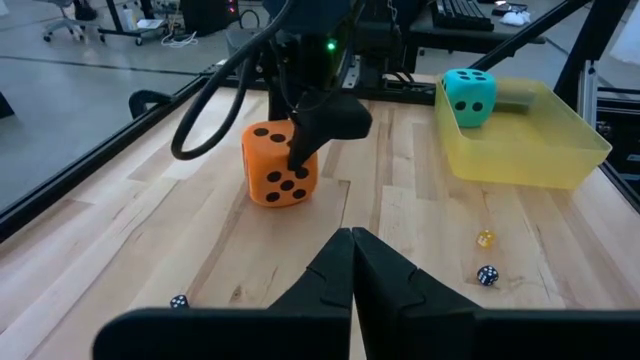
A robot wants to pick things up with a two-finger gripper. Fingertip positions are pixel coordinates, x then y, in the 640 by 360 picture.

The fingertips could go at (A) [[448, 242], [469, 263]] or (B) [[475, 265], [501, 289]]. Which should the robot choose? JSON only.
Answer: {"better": "B", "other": "misses"}

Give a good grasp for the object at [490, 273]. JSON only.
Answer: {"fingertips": [[466, 283], [503, 270]]}

